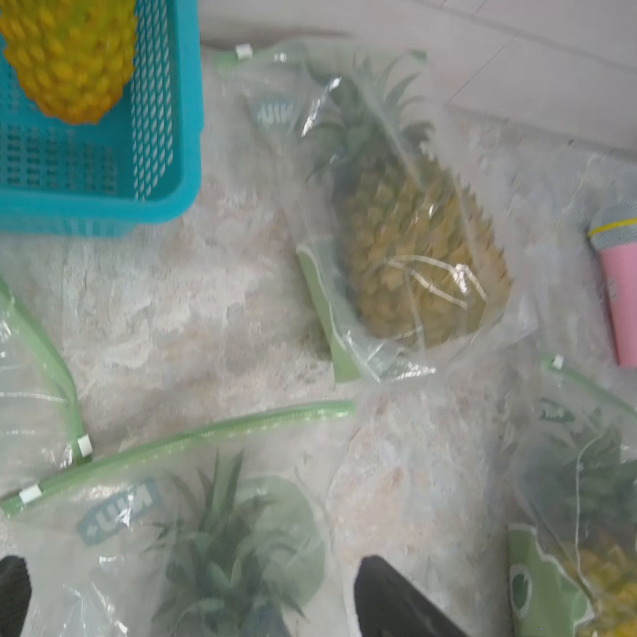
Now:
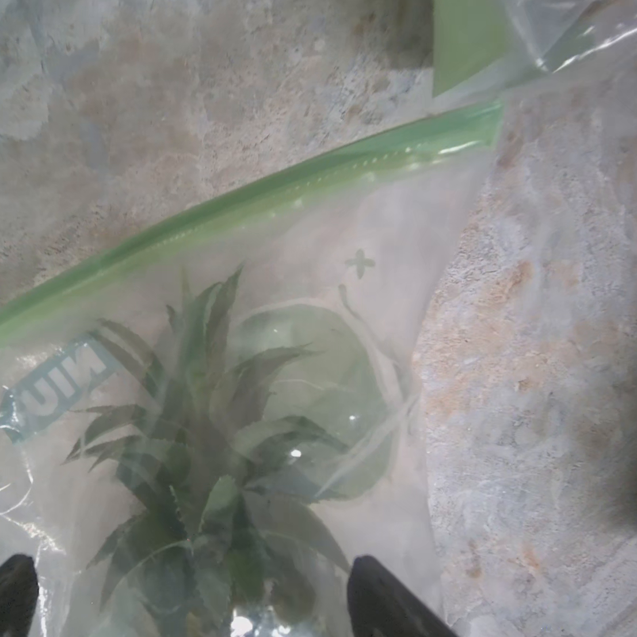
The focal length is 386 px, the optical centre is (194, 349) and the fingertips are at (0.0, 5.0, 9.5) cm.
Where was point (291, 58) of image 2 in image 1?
[270, 349]
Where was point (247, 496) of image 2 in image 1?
[251, 579]
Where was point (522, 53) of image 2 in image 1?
[370, 376]
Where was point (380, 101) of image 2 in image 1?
[313, 373]
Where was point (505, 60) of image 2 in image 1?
[363, 378]
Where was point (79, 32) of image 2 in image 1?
[169, 324]
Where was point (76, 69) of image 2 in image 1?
[165, 340]
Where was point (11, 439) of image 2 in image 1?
[85, 543]
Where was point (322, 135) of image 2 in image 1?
[284, 385]
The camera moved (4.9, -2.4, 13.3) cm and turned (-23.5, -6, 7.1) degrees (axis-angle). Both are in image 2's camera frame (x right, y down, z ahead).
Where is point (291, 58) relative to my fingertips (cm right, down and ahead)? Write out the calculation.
In image 1: (270, 349)
Lens distortion: small, but non-square pixels can throw off triangulation
Estimated depth ≈ 17.0 cm
Right of the camera ≈ 4.3 cm
Down from the camera ≈ -12.0 cm
Offset = (right, down, depth) - fingertips = (4.3, -12.0, 17.0) - (0.0, 5.0, 9.5) = (4.3, -17.0, 7.5) cm
Would the fingertips close on that exact spot? no
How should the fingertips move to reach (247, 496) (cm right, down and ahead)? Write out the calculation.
In image 1: (251, 579)
Lens distortion: small, but non-square pixels can throw off triangulation
Estimated depth ≈ 14.7 cm
Right of the camera ≈ 2.0 cm
Down from the camera ≈ 5.3 cm
Offset = (right, down, depth) - fingertips = (2.0, 5.3, 14.7) - (0.0, 5.0, 9.5) = (2.0, 0.3, 5.2) cm
Would the fingertips close on that exact spot? no
